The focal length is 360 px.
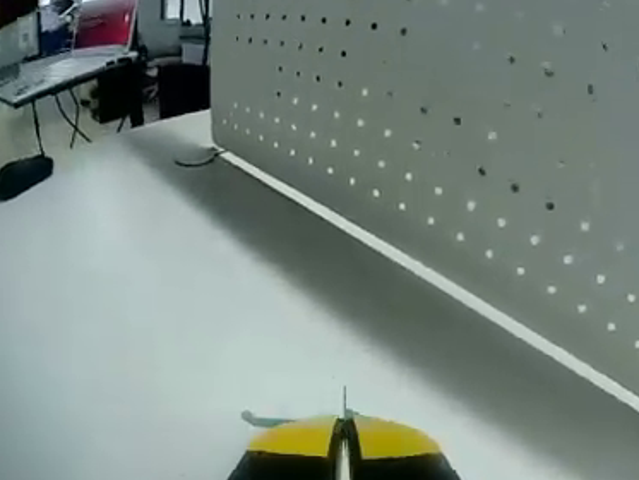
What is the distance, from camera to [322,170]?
1.059ft

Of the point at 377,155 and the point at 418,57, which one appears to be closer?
the point at 418,57

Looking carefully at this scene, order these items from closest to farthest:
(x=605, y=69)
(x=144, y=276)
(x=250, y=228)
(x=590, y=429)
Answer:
(x=605, y=69) < (x=590, y=429) < (x=144, y=276) < (x=250, y=228)

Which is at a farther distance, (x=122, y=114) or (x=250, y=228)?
(x=122, y=114)

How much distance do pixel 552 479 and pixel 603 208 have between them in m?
0.160

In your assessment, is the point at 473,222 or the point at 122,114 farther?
the point at 122,114

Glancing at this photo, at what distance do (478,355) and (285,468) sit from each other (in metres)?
0.187

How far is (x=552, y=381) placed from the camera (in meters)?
0.198

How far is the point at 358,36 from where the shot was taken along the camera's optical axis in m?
0.240

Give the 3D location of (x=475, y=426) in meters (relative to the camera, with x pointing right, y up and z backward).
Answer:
(0.088, -0.107, -0.175)

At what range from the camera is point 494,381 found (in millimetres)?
201

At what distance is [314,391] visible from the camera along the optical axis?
193 millimetres

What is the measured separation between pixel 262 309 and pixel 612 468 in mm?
263

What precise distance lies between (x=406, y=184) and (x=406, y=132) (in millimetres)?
39

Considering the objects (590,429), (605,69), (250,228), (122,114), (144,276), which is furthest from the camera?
(122,114)

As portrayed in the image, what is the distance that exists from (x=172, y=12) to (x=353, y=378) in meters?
5.704

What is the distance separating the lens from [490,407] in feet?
0.606

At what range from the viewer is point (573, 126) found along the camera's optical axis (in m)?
0.159

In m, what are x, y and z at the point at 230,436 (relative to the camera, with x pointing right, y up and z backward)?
(-0.048, -0.102, -0.166)

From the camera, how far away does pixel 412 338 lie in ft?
0.754

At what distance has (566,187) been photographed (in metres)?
0.175

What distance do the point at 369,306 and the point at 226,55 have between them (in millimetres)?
314

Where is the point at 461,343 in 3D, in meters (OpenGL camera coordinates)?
(0.097, -0.071, -0.227)
